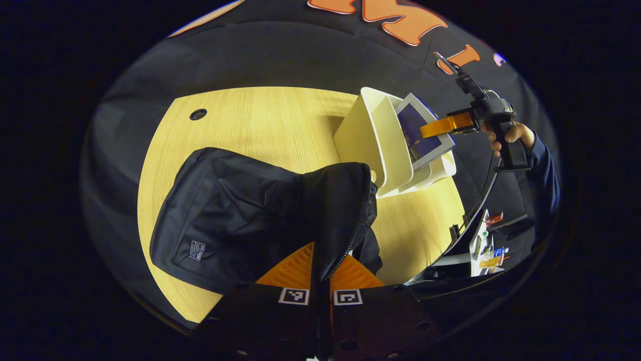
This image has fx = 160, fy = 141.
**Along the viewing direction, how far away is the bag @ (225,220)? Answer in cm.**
roughly 23.7 centimetres

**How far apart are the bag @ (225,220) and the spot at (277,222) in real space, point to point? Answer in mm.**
roughly 93 millimetres

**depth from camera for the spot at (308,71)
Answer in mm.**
roughly 407 millimetres

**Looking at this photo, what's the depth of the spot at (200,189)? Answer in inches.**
roughly 8.7 inches

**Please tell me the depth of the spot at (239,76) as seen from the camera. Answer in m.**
roughly 0.347 metres

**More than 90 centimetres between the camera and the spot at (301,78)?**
no

